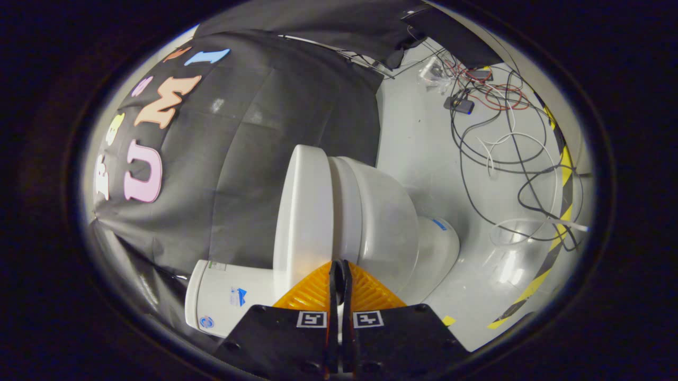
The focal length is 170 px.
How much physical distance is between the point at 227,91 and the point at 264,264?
892 mm

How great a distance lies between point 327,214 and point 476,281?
0.436 metres

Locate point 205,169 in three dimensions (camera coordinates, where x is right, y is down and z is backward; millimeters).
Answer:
(-536, -128, -506)

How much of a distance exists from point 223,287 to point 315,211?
45.0 centimetres

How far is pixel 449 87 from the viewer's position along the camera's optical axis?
17.46 inches

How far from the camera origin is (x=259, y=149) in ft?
1.929

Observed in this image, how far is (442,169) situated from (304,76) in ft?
2.442

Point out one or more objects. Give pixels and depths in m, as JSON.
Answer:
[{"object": "glossy white plastic toilet lid", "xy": [304, 211], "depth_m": 0.137}, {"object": "pale grey glossy floor", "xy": [424, 153], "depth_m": 0.563}, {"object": "creased black cloth booth wall", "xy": [254, 159], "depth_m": 0.586}, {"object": "smooth white ceramic cistern", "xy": [222, 304], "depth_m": 0.266}]

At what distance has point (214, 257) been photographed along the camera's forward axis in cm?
56.1

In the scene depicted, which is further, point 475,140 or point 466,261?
point 475,140

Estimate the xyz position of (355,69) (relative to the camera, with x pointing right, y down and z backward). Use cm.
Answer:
(6.7, -86.1, -74.0)

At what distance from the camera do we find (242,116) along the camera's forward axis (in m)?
0.530

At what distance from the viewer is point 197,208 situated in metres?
0.514

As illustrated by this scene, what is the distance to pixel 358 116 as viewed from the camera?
0.754 m

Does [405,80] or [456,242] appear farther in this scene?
[405,80]

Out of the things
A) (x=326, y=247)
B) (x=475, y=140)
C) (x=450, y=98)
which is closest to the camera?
(x=326, y=247)

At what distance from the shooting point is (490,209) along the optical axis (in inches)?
12.86

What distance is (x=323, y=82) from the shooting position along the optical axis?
0.648 m
